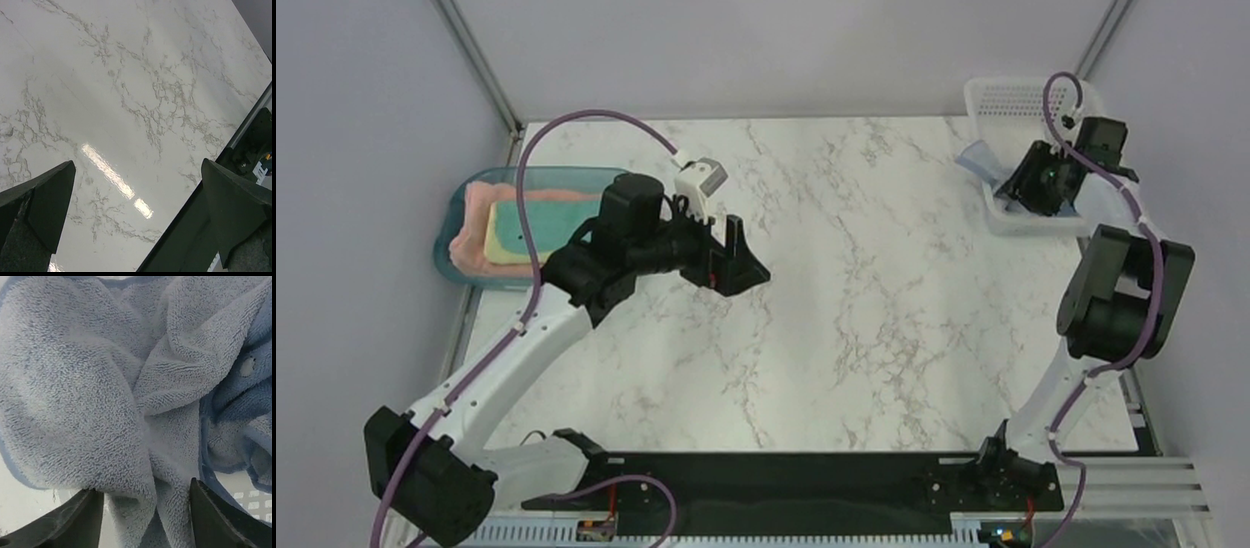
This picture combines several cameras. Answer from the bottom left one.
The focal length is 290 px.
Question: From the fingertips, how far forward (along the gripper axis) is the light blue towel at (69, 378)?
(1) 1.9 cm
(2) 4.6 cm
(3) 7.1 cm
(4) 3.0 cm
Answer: (4) 3.0 cm

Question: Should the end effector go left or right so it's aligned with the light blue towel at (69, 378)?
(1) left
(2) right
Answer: (1) left

